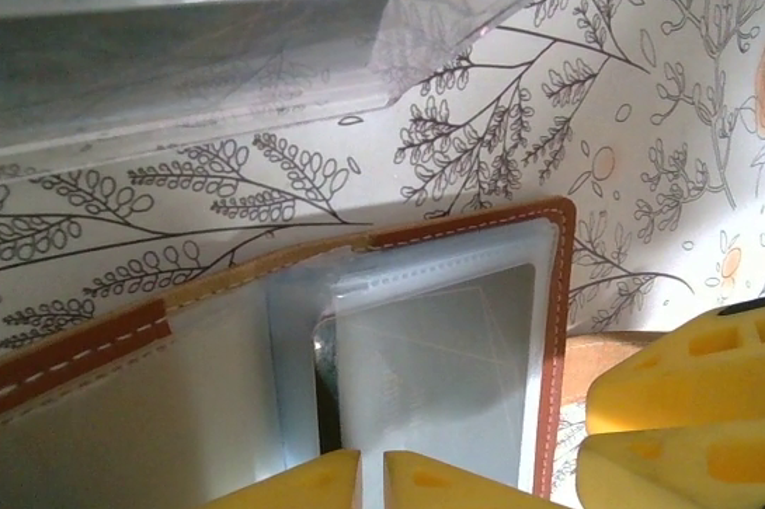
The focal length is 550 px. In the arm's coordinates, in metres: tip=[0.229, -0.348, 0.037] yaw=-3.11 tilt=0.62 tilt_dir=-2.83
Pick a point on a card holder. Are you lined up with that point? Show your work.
Card holder: at (411, 337)
Spot straight below the gripper: (353, 454)
Offset right in the image ≈ 0.015 m
Offset up in the image ≈ 0.019 m
Image right, in the arm's axes = (cos(yaw), sin(yaw)) = (cos(-3.11), sin(-3.11)) = (-1.000, -0.032)
Image up, in the arm's axes = (-sin(yaw), cos(yaw)) = (0.032, -1.000)
Move = offset right · image right + offset up · image up = 0.015 · (-1.000, -0.032) + 0.019 · (0.032, -1.000) = (-0.014, -0.019) m
New position = tip + move = (0.229, -0.348) + (-0.014, -0.019) = (0.215, -0.367) m
Distance to move = √((-0.014)² + (-0.019)²) = 0.024 m
Lined up (within 0.02 m)? 0.024 ≥ 0.02, so no
